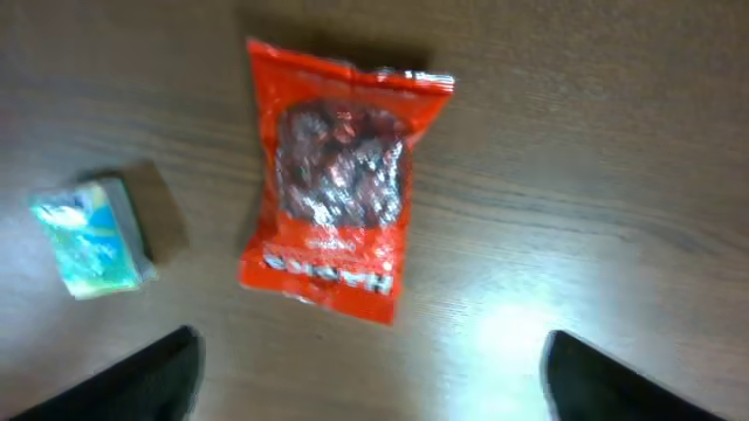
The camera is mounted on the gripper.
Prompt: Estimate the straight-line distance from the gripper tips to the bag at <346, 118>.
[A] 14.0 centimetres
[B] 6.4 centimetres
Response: [A] 14.0 centimetres

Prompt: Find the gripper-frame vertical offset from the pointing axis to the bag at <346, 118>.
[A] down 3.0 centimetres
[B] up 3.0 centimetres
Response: [B] up 3.0 centimetres

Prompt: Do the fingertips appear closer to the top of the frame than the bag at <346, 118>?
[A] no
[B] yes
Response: [A] no

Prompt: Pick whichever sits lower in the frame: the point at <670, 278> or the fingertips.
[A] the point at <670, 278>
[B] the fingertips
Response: [B] the fingertips

